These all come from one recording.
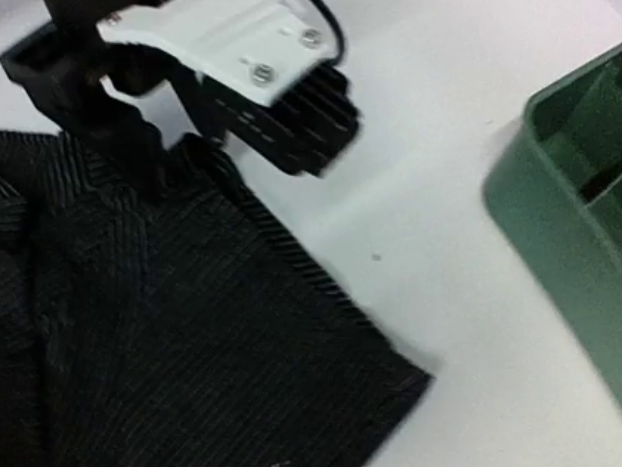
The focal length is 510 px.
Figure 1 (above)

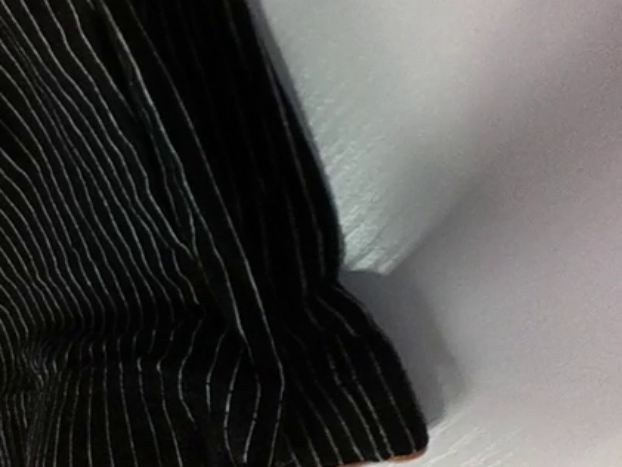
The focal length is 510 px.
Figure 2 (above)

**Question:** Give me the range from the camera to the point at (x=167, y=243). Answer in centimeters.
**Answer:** Around 11.5 centimetres.

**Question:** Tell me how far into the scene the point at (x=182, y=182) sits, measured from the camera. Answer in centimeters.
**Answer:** 10.6 centimetres.

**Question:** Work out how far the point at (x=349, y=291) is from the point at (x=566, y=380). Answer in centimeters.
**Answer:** Straight line: 5.6 centimetres.

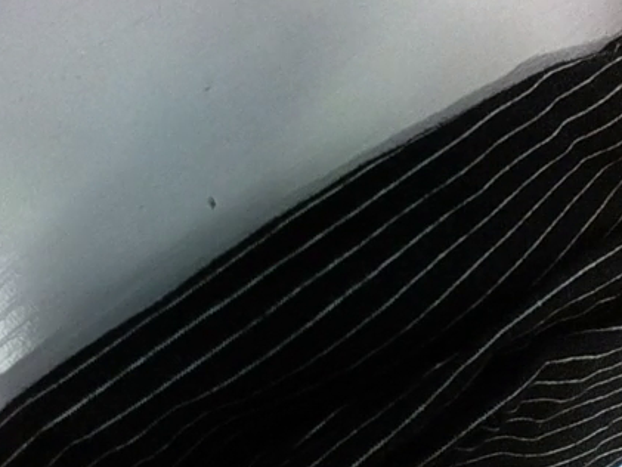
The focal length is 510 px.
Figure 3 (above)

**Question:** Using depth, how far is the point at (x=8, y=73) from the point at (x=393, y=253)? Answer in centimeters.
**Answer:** Roughly 7.0 centimetres in a straight line.

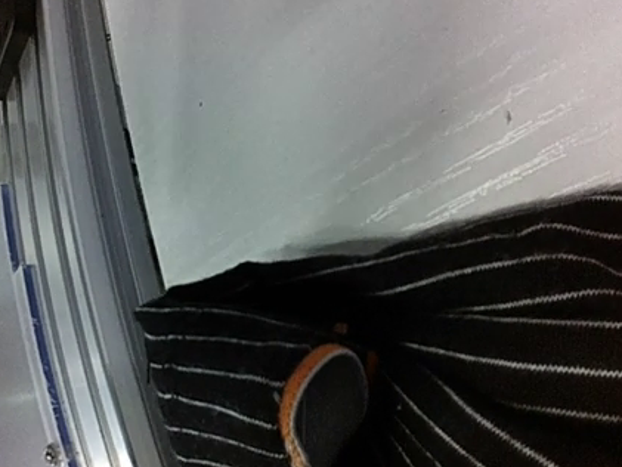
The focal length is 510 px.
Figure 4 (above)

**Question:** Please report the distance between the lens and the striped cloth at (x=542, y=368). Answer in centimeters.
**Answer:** About 6.2 centimetres.

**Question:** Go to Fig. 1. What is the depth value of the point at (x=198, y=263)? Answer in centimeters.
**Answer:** It's about 27.4 centimetres away.

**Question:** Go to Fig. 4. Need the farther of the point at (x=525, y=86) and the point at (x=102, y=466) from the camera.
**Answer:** The point at (x=102, y=466) is the farther one.

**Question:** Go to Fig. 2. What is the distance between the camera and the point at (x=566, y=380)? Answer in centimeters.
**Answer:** It's roughly 10.5 centimetres from the lens.

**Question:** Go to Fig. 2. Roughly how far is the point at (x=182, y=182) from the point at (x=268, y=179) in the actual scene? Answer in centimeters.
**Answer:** Roughly 1.9 centimetres in a straight line.

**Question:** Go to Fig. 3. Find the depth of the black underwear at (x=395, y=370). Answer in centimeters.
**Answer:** Approximately 9.1 centimetres.

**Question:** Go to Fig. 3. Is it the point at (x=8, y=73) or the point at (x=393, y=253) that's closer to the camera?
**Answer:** The point at (x=8, y=73), by the look of it.

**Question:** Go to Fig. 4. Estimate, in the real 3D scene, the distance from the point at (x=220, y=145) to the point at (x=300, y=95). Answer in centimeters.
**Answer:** Just about 2.8 centimetres.

